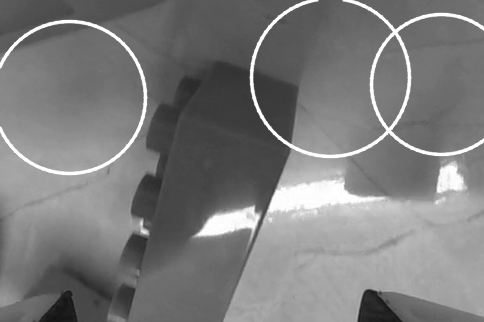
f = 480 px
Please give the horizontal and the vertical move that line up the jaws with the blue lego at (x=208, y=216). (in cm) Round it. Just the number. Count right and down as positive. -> (+0, -2)
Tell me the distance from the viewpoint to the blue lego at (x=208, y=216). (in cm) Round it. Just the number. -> 9
